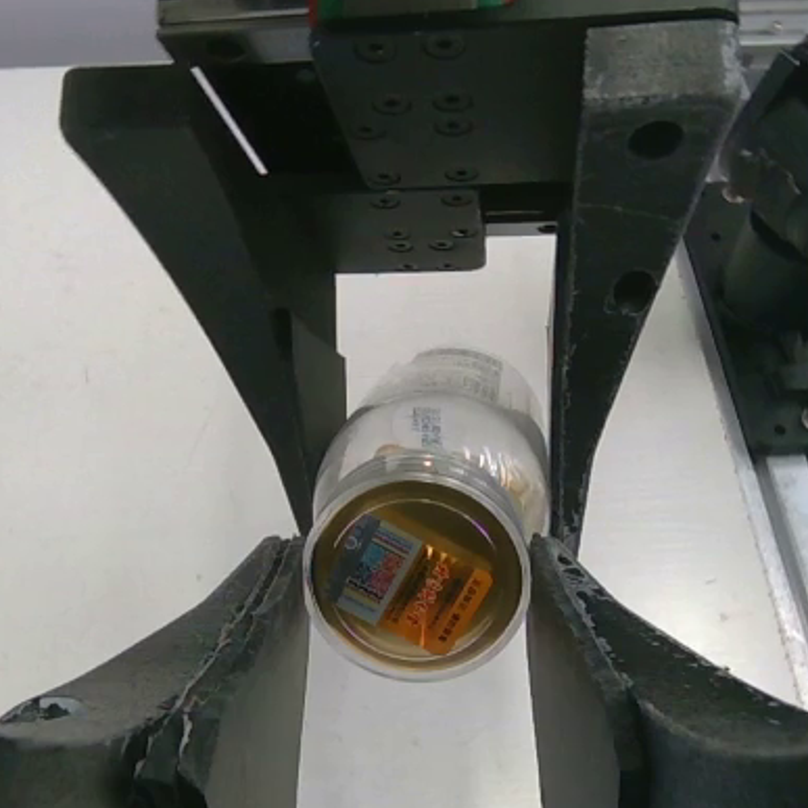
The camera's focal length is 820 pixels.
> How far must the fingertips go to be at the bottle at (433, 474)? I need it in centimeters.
1.8 centimeters
